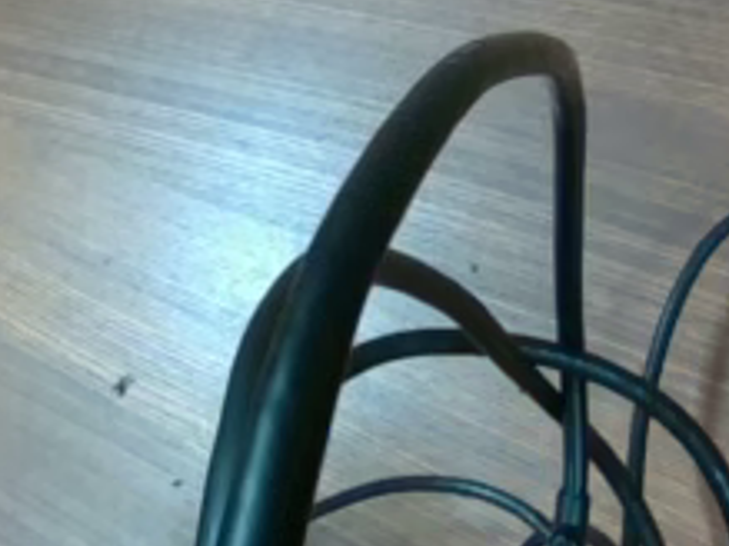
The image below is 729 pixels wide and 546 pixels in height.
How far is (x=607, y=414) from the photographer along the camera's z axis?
40.7 cm

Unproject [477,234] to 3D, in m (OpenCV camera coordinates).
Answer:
(0.044, -0.015, 0.449)

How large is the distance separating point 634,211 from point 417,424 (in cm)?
11.6

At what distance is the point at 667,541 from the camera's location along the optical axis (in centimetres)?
38.6

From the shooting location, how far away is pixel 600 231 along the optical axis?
1.414 feet

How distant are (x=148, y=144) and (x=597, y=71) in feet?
0.70

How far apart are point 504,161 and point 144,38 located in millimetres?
210

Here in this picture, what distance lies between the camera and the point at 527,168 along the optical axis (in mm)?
451

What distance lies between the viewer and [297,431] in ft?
0.26

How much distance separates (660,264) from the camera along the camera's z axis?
0.42 meters

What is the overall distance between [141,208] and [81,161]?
5.0 centimetres

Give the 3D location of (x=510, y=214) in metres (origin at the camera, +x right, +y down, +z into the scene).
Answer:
(0.057, -0.023, 0.447)

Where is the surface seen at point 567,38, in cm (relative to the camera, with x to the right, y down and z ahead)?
(8.2, -9.7, 46.4)

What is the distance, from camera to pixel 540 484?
0.41 meters

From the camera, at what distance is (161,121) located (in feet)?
1.74

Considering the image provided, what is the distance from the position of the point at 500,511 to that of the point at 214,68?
0.26m

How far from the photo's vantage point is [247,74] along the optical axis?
1.703 ft
